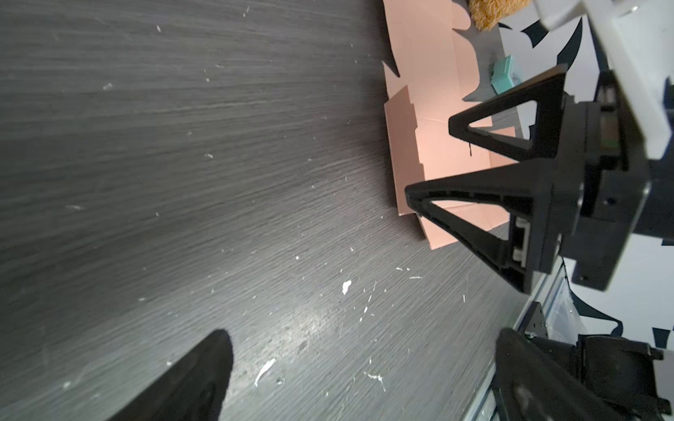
Who's closer to the camera, the point at 250,52 or the point at 69,394? Answer in a sentence. Answer: Between the point at 69,394 and the point at 250,52, the nearer to the camera turns out to be the point at 69,394.
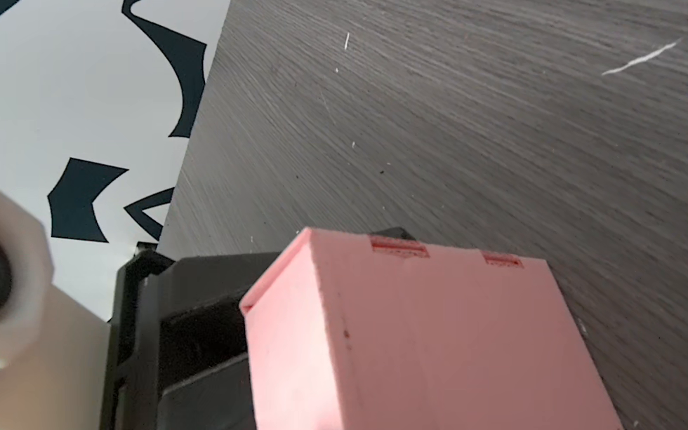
Who's closer to the camera, the point at 399,101 or the point at 634,325? Answer in a sentence. Answer: Between the point at 634,325 and the point at 399,101, the nearer to the camera turns out to be the point at 634,325.
